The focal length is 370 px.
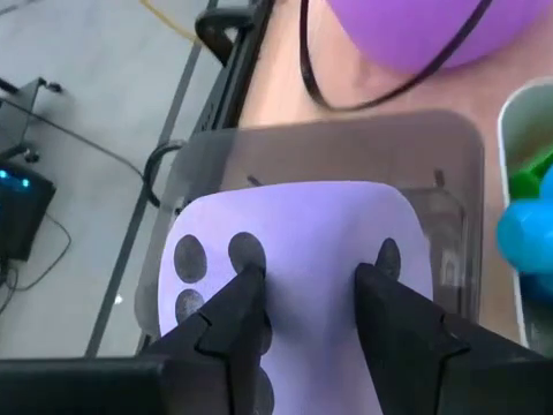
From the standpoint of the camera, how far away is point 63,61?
2594 mm

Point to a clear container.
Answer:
(452, 150)

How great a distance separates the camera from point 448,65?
255 millimetres

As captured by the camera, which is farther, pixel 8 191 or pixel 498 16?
pixel 8 191

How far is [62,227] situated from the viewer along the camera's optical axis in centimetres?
193.9

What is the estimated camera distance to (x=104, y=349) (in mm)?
1514

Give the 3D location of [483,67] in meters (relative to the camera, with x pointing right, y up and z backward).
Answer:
(0.143, 0.097, -0.259)

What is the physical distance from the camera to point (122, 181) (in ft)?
5.992

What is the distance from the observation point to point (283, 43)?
360 millimetres

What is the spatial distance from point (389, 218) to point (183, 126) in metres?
1.729

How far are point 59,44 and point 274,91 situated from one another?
3.089 m

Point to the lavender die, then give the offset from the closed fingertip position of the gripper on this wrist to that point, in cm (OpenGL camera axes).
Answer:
(295, 249), offset (-0.3, 0.9, 1.3)

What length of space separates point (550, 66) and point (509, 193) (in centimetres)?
12.5

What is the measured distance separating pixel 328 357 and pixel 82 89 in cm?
268.0

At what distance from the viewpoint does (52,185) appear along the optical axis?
2.109m

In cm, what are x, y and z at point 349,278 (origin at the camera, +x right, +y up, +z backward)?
(1.9, -1.9, -9.8)

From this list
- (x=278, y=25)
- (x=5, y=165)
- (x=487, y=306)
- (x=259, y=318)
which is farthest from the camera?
(x=5, y=165)

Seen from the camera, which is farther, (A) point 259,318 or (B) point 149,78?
(B) point 149,78

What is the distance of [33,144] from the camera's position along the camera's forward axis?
2379 millimetres
